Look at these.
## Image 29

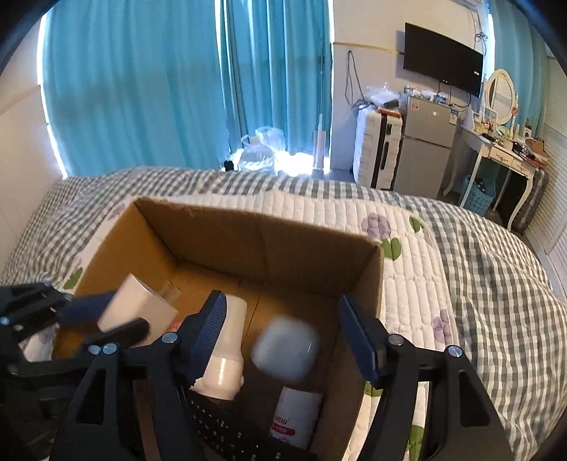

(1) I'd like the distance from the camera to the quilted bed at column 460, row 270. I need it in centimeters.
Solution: 22.7cm
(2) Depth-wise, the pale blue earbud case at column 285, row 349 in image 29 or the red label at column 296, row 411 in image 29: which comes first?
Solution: The red label
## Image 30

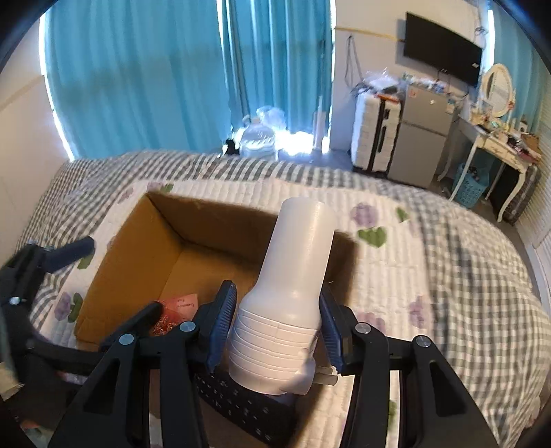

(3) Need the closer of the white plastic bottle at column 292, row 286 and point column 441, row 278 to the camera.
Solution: The white plastic bottle at column 292, row 286
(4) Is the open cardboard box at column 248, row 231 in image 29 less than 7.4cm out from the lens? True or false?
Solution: False
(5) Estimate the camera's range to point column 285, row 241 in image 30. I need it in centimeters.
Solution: 10.8cm
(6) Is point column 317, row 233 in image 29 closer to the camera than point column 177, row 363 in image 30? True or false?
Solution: False
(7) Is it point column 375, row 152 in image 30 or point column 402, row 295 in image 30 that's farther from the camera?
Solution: Point column 375, row 152 in image 30
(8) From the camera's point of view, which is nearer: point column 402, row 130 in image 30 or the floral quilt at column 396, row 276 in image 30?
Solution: The floral quilt at column 396, row 276 in image 30
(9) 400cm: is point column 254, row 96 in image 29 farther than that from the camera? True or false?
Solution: False
